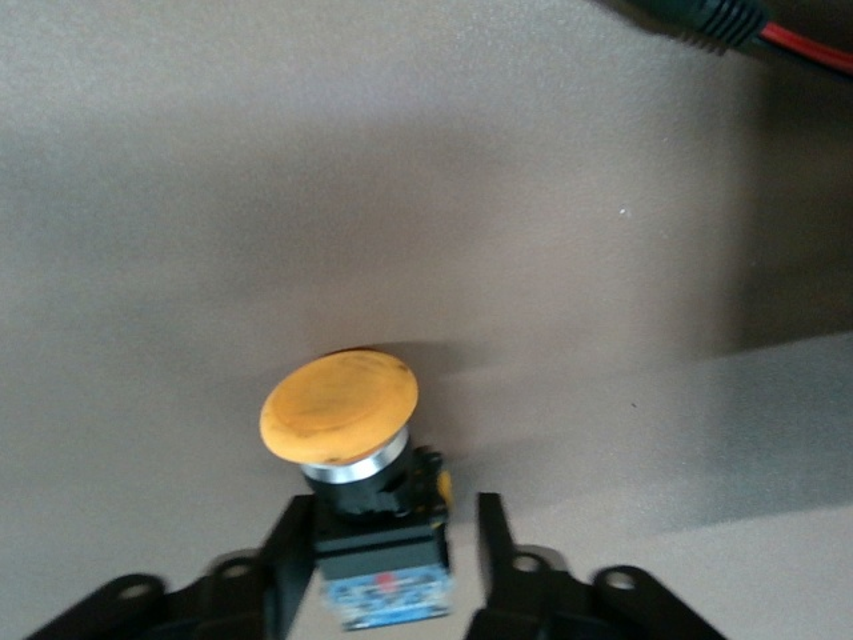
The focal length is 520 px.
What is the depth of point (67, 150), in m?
0.12
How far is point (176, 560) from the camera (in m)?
0.17
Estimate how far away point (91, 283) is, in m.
0.13
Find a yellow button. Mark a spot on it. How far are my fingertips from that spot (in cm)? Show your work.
Where the fingertips would meet: at (398, 521), depth ≈ 16.4 cm
Yellow button: at (341, 406), depth ≈ 12.4 cm
Forward = object depth - fingertip depth = 12.4 - 16.4 = -4.0 cm
Right of the fingertips ≈ -1.1 cm
Down from the fingertips ≈ -4.3 cm
Straight-line distance = sqrt(forward^2 + right^2 + down^2) = sqrt((-4.0)^2 + (-1.1)^2 + (-4.3)^2) = 6.0 cm
